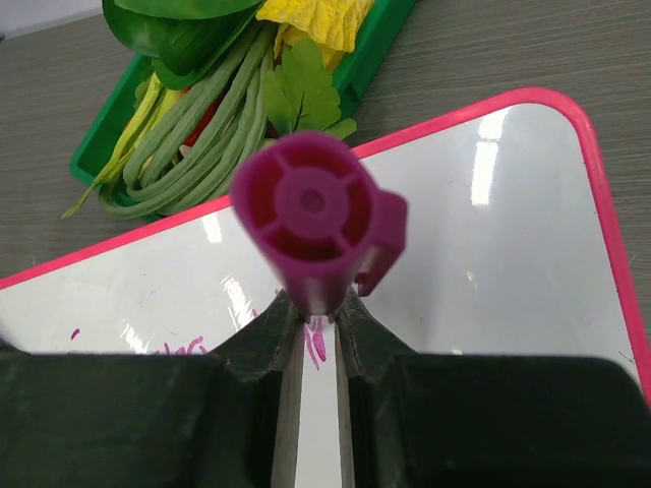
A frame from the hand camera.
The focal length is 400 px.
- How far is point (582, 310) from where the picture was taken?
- 0.17 m
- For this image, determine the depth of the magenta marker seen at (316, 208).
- 0.06 m
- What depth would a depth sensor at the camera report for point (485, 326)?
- 0.18 m
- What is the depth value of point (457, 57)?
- 0.35 m
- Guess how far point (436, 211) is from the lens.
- 0.17 m
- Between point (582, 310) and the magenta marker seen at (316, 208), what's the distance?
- 0.15 m
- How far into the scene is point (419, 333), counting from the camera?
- 0.18 m
